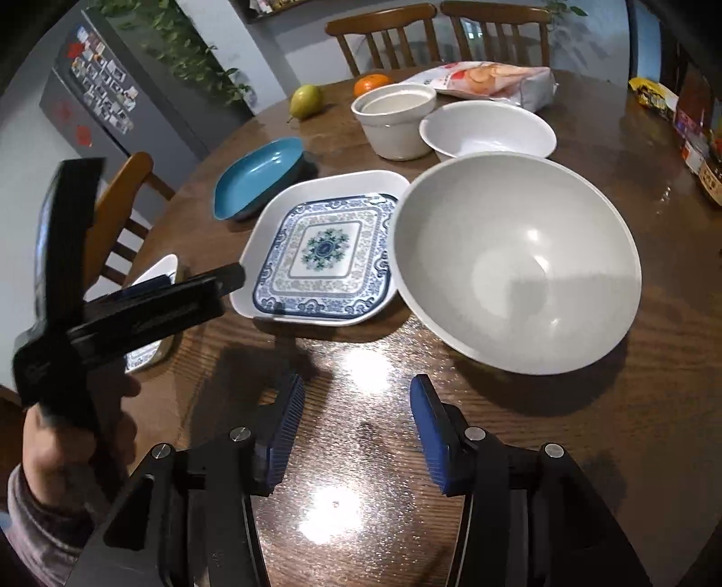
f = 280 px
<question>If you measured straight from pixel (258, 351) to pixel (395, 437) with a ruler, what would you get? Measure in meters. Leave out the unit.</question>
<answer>0.122</answer>
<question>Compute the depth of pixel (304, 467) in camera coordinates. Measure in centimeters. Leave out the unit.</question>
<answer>15.6</answer>
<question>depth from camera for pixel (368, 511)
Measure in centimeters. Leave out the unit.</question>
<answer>13.2</answer>
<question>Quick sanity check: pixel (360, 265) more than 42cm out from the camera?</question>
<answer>No.</answer>
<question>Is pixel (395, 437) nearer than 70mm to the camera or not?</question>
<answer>No.</answer>
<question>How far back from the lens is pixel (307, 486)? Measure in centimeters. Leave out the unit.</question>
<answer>14.9</answer>
